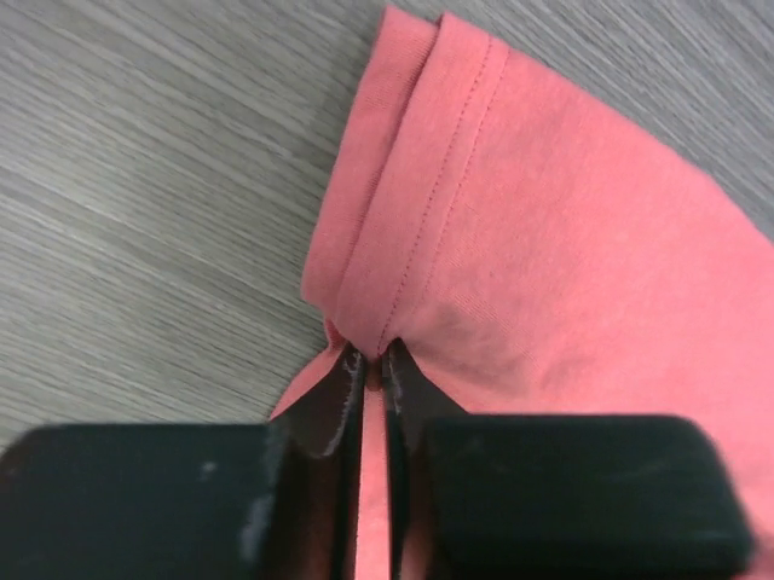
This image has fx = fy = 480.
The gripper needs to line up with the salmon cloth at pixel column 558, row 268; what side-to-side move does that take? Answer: 61 millimeters to the right
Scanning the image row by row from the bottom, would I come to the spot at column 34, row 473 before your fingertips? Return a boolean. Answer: true
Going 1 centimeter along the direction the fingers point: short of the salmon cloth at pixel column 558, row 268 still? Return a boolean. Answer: true
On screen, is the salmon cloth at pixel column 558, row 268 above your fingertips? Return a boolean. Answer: true
